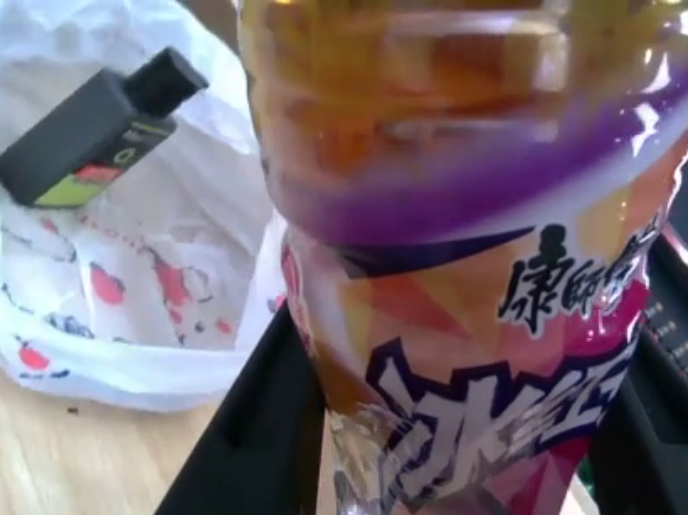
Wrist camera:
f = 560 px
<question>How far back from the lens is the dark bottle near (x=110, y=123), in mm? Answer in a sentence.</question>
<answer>From where the picture was taken, the dark bottle near (x=110, y=123) is about 313 mm away.</answer>
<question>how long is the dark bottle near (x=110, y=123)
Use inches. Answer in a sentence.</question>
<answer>The estimate for the length of the dark bottle near (x=110, y=123) is 5.1 in.</answer>
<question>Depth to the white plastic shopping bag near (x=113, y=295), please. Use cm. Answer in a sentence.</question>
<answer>The white plastic shopping bag near (x=113, y=295) is at a depth of 33.8 cm.</answer>
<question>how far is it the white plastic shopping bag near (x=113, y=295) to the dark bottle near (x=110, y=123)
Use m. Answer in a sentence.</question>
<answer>The dark bottle near (x=110, y=123) lies at a distance from the white plastic shopping bag near (x=113, y=295) of about 0.101 m.</answer>
